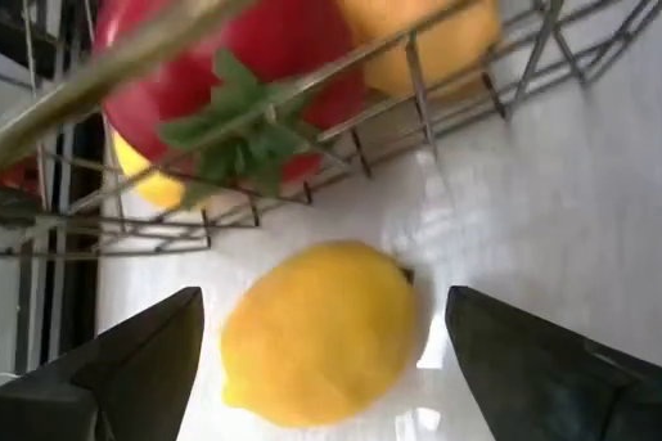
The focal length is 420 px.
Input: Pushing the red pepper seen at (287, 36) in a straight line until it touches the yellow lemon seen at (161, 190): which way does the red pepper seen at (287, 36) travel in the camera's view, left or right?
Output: left
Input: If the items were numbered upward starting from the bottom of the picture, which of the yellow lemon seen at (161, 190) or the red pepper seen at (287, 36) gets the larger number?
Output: the red pepper
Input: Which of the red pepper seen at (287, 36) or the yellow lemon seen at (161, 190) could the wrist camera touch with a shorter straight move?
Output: the red pepper
